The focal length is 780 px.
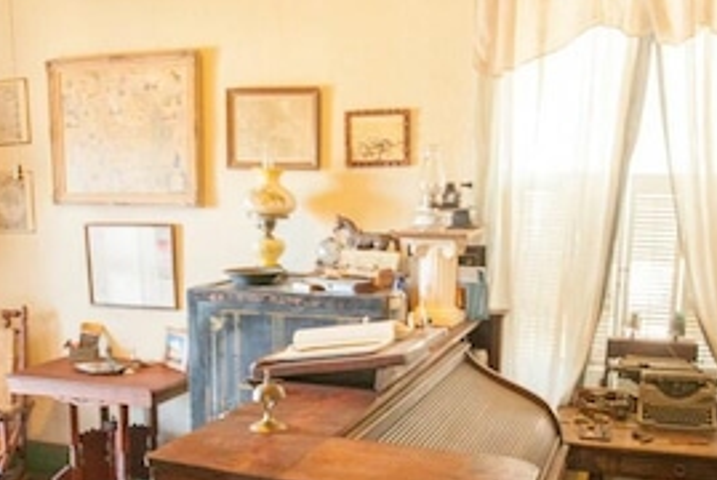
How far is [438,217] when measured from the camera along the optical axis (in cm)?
326

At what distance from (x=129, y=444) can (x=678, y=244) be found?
2.83m

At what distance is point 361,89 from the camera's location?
372 centimetres

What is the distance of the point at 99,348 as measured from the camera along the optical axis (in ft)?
13.5

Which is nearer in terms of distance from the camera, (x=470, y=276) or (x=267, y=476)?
(x=267, y=476)

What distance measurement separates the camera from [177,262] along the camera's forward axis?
4073 mm

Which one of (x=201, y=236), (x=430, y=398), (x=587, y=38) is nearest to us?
(x=430, y=398)

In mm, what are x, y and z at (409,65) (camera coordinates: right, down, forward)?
(224, -756, 3645)

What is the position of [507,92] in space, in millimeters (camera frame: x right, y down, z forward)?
(628, -603, 3441)

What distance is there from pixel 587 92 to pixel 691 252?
0.77m

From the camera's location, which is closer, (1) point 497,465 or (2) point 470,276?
(1) point 497,465

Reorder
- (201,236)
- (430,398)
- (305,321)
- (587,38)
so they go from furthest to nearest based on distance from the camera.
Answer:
(201,236)
(587,38)
(305,321)
(430,398)

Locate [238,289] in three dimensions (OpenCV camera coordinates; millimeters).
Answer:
(-451, 195, 2942)

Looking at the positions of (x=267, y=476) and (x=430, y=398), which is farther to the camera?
(x=430, y=398)

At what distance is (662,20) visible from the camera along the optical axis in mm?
3210

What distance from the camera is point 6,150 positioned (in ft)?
14.5

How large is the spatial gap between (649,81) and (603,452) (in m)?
1.50

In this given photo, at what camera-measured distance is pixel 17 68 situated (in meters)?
4.36

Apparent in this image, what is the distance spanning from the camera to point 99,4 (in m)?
4.18

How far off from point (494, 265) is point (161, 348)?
6.10 ft

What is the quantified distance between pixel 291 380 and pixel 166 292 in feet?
7.00

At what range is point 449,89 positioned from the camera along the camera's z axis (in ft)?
11.7

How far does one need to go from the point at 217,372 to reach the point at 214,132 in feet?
4.90
